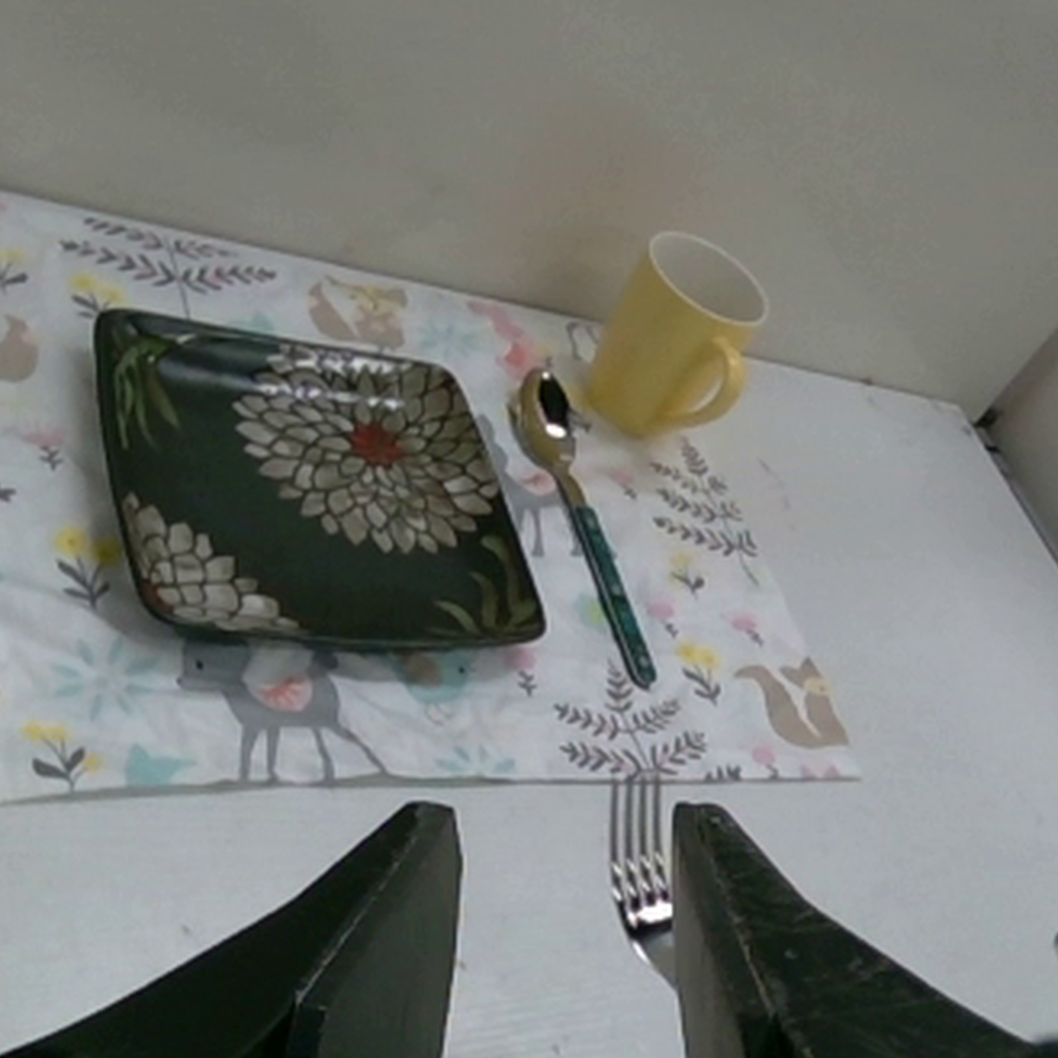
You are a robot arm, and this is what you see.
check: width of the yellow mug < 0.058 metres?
no

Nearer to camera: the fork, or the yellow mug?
the fork

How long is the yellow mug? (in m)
0.120 metres

